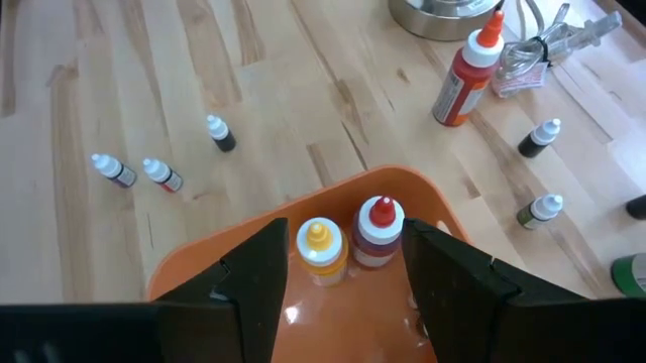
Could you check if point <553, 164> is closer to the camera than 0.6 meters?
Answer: Yep
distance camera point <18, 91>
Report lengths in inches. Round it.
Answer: ~15 inches
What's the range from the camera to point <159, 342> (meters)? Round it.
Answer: ~0.04 meters
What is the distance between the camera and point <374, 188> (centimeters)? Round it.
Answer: ~24 centimeters
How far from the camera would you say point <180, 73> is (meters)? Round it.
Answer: ~0.38 meters
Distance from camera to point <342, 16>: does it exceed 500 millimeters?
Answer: Nope
